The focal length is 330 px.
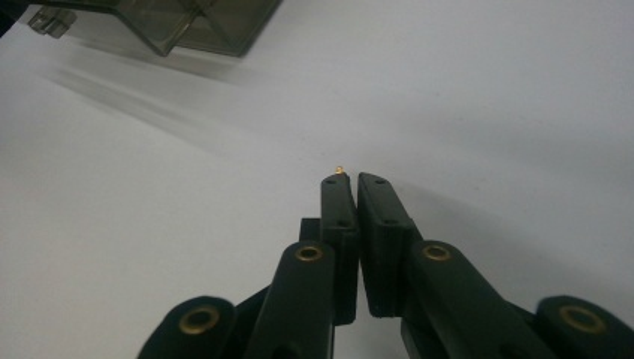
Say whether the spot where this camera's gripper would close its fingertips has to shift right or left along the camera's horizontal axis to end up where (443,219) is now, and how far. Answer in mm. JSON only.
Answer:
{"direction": "right", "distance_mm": 39}

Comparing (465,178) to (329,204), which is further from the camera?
(465,178)

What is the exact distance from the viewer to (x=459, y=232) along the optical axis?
0.12 m

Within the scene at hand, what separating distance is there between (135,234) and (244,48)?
129 millimetres

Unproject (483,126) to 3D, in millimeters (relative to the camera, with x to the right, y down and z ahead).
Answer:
(68, -22, 132)

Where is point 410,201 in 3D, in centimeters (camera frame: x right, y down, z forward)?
(3.7, 0.9, 13.0)

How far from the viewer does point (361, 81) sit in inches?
6.57

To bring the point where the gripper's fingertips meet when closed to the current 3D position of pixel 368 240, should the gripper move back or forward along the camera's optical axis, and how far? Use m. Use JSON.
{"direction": "back", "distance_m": 0.036}

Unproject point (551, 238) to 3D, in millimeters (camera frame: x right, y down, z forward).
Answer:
(77, 20, 107)

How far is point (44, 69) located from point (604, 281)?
0.46 meters

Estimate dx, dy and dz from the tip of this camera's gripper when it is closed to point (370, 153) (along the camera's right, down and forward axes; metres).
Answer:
(0.015, -0.018, 0.034)

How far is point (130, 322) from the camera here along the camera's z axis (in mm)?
152

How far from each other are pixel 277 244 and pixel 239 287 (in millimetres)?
24

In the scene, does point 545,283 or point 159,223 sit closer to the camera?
point 545,283

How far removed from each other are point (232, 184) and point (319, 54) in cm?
8.9

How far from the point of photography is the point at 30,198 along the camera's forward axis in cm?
23.1

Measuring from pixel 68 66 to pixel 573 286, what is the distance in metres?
0.41

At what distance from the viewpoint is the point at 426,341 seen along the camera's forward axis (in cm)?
6.3

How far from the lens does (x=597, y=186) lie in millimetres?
108

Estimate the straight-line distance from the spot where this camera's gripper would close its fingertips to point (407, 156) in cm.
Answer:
4.3

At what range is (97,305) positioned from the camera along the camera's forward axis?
0.538 feet

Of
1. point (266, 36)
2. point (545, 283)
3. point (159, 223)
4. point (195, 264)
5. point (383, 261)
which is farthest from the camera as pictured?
point (266, 36)

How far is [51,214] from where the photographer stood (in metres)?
0.21

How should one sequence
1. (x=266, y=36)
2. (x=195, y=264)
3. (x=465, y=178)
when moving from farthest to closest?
(x=266, y=36)
(x=195, y=264)
(x=465, y=178)

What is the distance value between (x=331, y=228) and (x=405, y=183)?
0.231 feet

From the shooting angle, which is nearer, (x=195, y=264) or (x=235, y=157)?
(x=195, y=264)

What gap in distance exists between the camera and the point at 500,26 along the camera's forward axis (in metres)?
0.15
